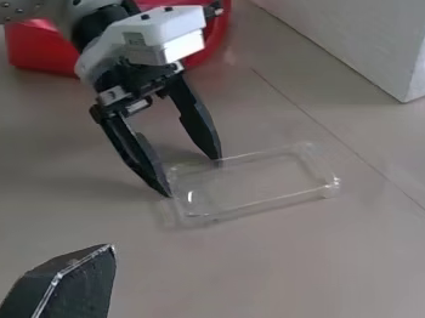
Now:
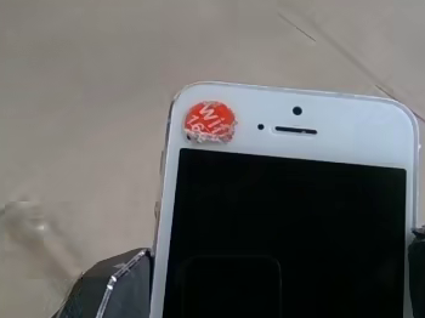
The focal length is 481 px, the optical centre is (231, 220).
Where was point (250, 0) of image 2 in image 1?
[316, 132]
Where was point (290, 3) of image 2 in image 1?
[338, 135]
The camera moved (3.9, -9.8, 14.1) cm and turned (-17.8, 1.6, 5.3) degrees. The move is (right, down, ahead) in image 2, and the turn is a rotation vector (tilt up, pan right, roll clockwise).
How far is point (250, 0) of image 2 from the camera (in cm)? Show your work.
In image 1: (316, 132)
Lens distortion: small
Without the rotation = (316, 132) rotated by (17.8, -1.6, -5.3) degrees = (294, -45)
Parallax in y = -45 - 0 = -45 px
Pixels from centre = -45 - 220 = -265 px
Depth = (focal length · move down - pixels from centre · move ahead) / parallax = (481 · (-9.8) - (-265) · 14.1) / (-45) = (-4713.8 - (-3736.5)) / (-45) = -977.3 / (-45) = 21.7 cm
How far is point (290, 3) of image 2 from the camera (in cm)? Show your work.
In image 1: (338, 135)
Lens distortion: small
Without the rotation = (338, 135) rotated by (17.8, -1.6, -5.3) degrees = (319, -43)
Parallax in y = -43 - 3 = -46 px
Pixels from centre = -43 - 220 = -263 px
Depth = (focal length · move down - pixels from centre · move ahead) / parallax = (481 · (-9.8) - (-263) · 14.1) / (-46) = (-4713.8 - (-3708.3)) / (-46) = -1005.5 / (-46) = 21.9 cm
